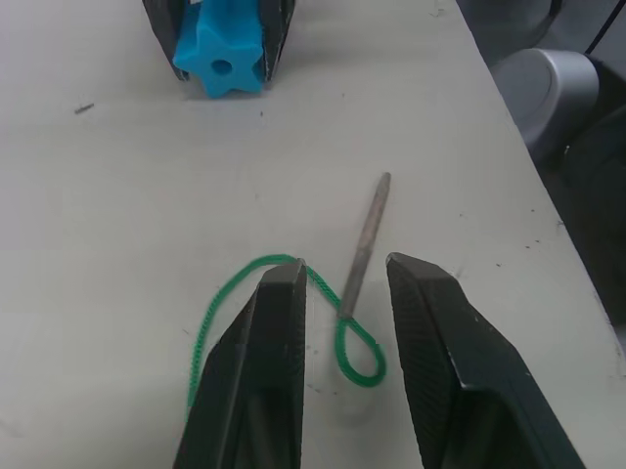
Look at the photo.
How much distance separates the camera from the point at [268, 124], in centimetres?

Roughly 14.6 centimetres.

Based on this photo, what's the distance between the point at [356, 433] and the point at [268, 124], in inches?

Roughly 4.2 inches.

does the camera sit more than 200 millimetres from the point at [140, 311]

No.

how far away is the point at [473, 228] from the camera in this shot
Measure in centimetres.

Roughly 12.4 centimetres.

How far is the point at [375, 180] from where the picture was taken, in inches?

Roughly 5.2 inches.

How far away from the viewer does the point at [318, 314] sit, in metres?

Roughly 0.112 metres.

